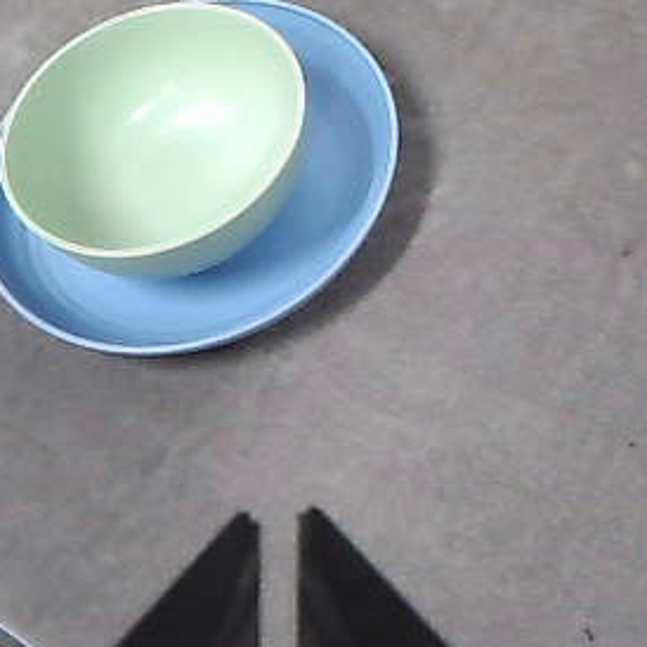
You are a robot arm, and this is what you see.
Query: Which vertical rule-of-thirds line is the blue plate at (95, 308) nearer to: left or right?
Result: left
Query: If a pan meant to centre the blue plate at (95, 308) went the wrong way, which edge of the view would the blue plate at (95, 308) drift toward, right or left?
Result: left
